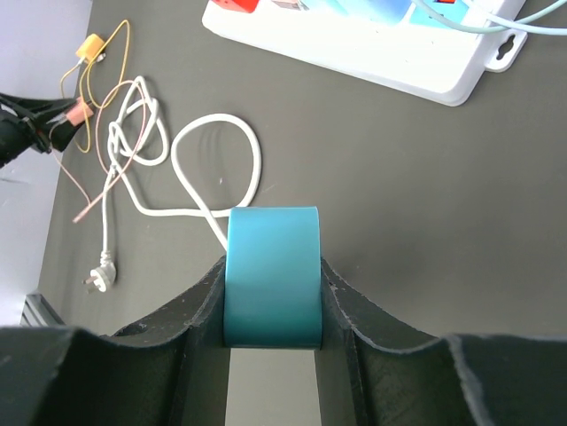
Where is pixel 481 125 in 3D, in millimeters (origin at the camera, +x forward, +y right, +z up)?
(207, 119, 54)

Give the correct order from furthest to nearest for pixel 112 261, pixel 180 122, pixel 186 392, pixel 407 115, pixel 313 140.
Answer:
pixel 112 261, pixel 180 122, pixel 313 140, pixel 407 115, pixel 186 392

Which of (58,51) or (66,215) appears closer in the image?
(66,215)

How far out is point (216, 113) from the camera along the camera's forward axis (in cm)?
39.0

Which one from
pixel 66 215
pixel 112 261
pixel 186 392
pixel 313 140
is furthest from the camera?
pixel 66 215

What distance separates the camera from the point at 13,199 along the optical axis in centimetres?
76.7

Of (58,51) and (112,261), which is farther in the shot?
(58,51)

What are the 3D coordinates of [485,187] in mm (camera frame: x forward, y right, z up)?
(201, 118, 17)

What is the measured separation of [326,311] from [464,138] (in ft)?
0.540

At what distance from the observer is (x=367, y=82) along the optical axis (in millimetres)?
263

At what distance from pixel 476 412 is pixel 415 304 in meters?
0.200

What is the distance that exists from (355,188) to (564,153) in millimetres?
123

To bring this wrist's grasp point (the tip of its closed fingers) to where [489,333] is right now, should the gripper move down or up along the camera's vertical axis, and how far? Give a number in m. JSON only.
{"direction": "down", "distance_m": 0.045}

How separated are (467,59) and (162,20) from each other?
1.555 ft

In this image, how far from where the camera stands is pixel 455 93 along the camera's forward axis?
20.0 centimetres

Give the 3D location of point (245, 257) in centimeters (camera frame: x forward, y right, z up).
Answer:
(11.2, -1.2, -1.3)

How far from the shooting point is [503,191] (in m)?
0.195

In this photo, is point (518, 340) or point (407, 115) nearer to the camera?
point (518, 340)

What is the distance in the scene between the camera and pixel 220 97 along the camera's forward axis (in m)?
0.390

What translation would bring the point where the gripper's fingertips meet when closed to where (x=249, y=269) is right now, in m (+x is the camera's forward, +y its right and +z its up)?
(-0.039, -0.007, 0.003)

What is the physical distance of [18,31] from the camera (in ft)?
2.378

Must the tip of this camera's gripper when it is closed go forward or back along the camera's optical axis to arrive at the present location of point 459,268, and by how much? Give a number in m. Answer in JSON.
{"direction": "forward", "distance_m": 0.057}

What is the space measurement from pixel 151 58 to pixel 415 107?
17.22 inches

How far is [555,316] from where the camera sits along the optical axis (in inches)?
6.82

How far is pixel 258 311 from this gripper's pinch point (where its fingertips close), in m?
0.045

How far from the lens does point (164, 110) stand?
18.60 inches

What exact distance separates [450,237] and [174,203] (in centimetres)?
32.0
